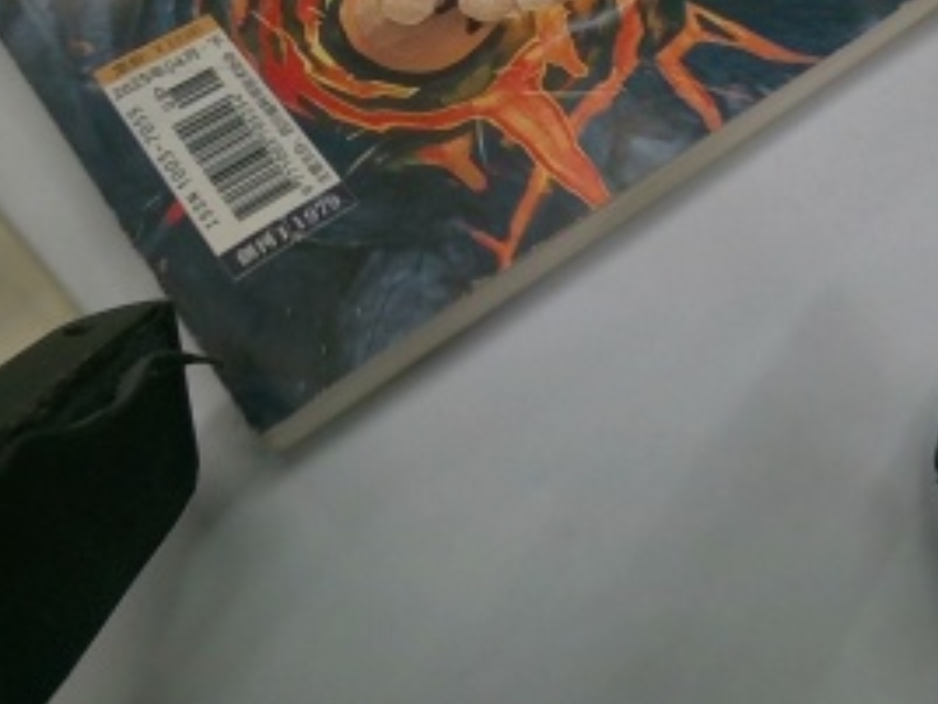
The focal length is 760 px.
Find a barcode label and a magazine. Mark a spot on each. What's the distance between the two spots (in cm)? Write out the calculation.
Barcode label: pixel (222, 141), depth ≈ 11.7 cm
Magazine: pixel (477, 110), depth ≈ 12.0 cm
Offset across the image ≈ 4.0 cm
Depth offset = 12.0 − 11.7 = 0.3 cm
Straight-line distance = √(offset across the image² + depth offset²) = √(4.0² + 0.3²) = 4.0 cm
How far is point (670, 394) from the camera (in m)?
0.106
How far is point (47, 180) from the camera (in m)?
0.118
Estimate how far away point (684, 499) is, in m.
0.100
